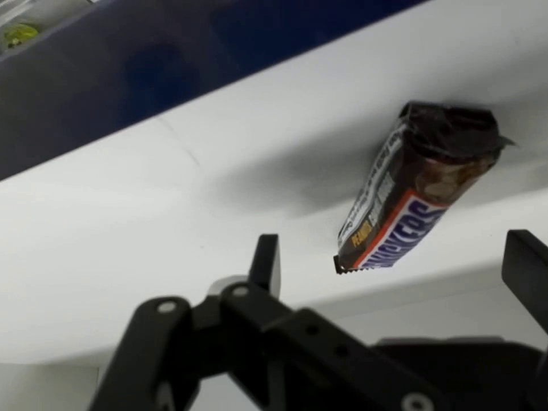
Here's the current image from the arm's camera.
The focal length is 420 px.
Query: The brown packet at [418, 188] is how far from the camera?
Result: 132 mm
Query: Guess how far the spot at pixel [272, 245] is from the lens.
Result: 146 mm
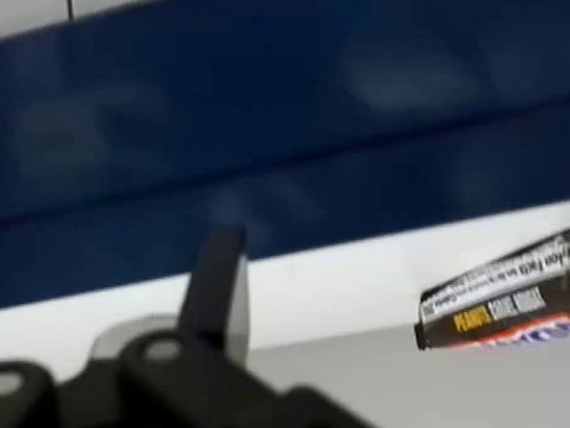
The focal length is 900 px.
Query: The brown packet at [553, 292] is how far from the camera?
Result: 237 mm
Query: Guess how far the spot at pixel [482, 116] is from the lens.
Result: 203 mm
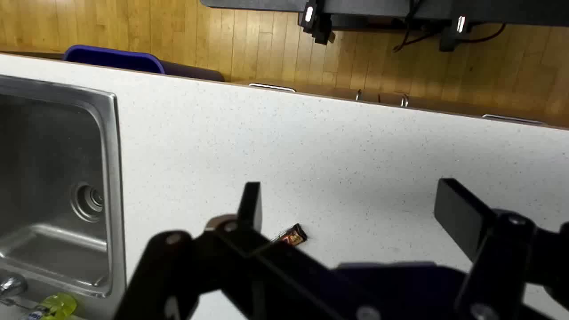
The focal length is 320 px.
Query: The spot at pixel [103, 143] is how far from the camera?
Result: 635 mm
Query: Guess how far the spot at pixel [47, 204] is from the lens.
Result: 888 mm
